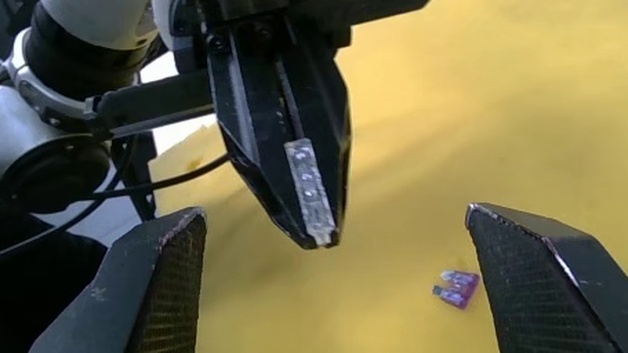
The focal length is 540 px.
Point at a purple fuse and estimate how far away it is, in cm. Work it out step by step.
Location: (460, 283)
Opposite edges: (447, 302), (463, 271)
Size in the image = sqrt((463 - 447)^2 + (302 - 271)^2) = 35 px
True size ≈ 1.7 cm
Distance from the camera = focal length * true size / size in the image = 540 * 1.7 / 35 = 26.2 cm
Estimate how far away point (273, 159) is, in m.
0.12
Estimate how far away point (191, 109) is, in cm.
17.3
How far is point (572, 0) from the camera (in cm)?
35.5
